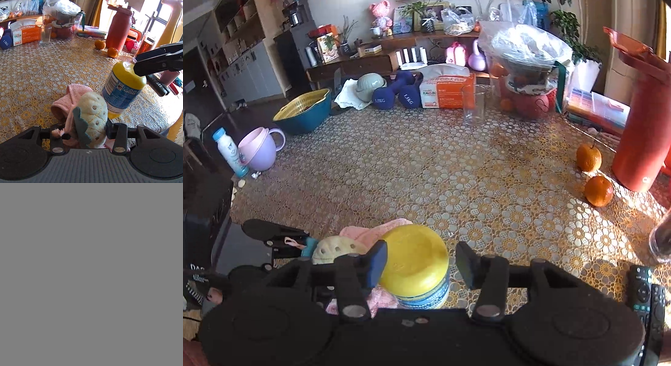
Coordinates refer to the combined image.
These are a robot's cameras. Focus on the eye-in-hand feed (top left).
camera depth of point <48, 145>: 145 mm
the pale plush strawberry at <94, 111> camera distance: 108 mm
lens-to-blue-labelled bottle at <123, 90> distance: 150 mm
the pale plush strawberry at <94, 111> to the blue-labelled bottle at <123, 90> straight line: 65 mm
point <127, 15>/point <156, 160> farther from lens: point <127, 15>
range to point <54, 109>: 158 mm
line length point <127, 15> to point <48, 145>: 561 mm
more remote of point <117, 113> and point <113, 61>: point <113, 61>
